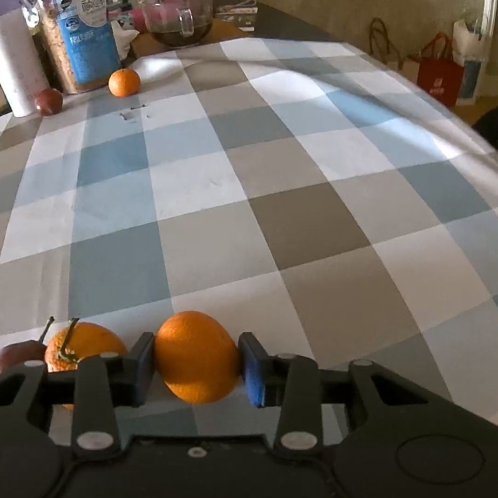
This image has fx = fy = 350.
<question>To pan the camera from the white bottle at [3, 27] toward the round orange at [196, 357], which way should it turn, left or right?</question>
<answer>right</answer>
<question>If the white bottle at [3, 27] and the round orange at [196, 357] swapped places, would the white bottle at [3, 27] end up farther right in the picture?</question>
<answer>yes</answer>
<question>Looking from the bottom of the picture upward, is the round orange at [196, 357] seen later than the white bottle at [3, 27]?</question>
<answer>no</answer>
<question>Would an on-camera flash light the white bottle at [3, 27] more strongly than the round orange at [196, 357]?</question>
<answer>no</answer>
<question>If you swept your eyes down from the top edge of the picture, which of the round orange at [196, 357] or the white bottle at [3, 27] would you come to first?</question>
<answer>the white bottle</answer>
